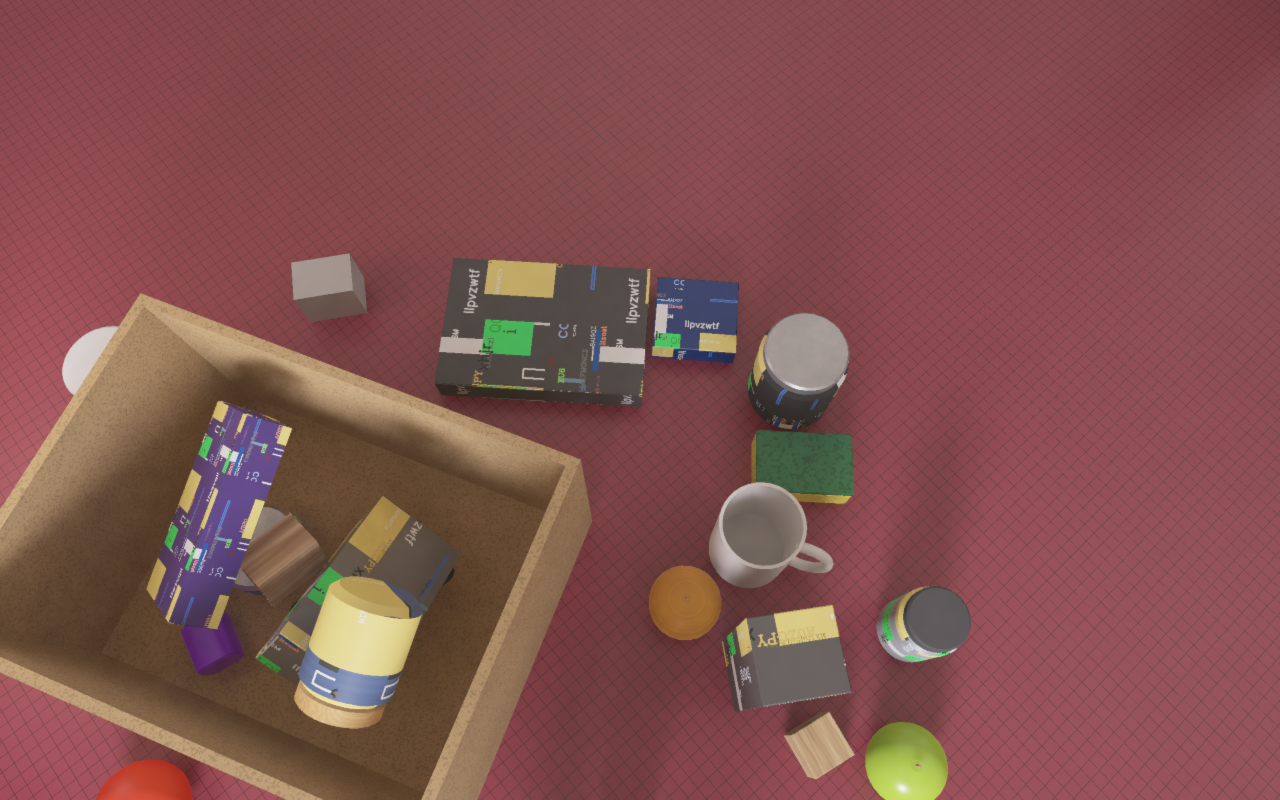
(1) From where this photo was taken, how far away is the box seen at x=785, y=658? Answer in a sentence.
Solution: Relative to the camera, the box seen at x=785, y=658 sits at a depth of 26.5 in.
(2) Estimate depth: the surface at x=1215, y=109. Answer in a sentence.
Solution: Along the camera's viewing axis, the surface at x=1215, y=109 is 43.0 in out.
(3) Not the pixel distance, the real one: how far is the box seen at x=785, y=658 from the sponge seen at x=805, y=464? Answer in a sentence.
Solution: As the crow flies, the box seen at x=785, y=658 to the sponge seen at x=805, y=464 is 10.3 in.
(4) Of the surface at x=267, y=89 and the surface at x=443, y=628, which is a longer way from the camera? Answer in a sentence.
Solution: In terms of distance to the camera, between the surface at x=267, y=89 and the surface at x=443, y=628 the larger belongs to the surface at x=267, y=89.
